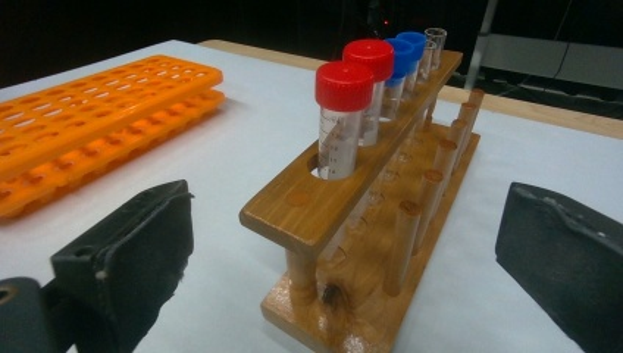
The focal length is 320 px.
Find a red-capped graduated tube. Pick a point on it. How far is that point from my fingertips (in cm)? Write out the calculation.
Where the fingertips would meet: at (336, 194), depth ≈ 11.2 cm
Red-capped graduated tube: at (344, 78), depth ≈ 10.8 cm
Ahead = object depth - fingertip depth = 10.8 - 11.2 = -0.4 cm
Right of the fingertips ≈ 0.3 cm
Down from the fingertips ≈ -3.9 cm
Total distance = √(ahead² + right² + down²) = √((-0.4)² + 0.3² + (-3.9)²) = 3.9 cm
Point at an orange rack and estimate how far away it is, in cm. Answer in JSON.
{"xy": [77, 127], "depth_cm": 26.2}
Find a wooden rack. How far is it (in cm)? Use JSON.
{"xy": [338, 300], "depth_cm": 16.9}
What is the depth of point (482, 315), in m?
0.174
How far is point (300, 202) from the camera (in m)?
0.127
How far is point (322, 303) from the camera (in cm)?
16.8
